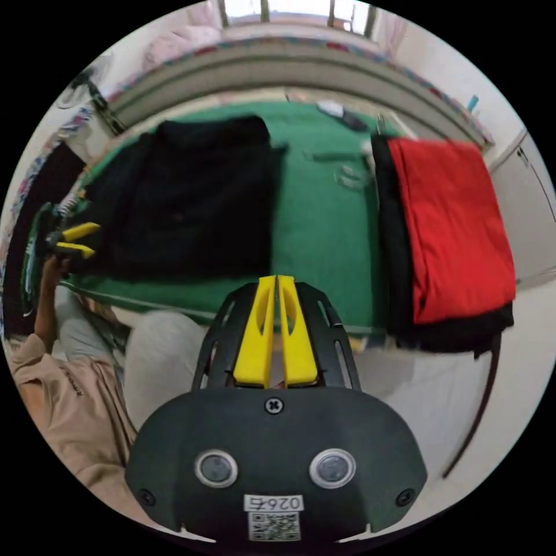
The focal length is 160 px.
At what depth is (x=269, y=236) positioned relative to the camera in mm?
287

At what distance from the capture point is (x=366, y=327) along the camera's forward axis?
23.9cm

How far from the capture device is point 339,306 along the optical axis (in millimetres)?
235

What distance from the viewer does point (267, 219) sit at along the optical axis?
0.934ft
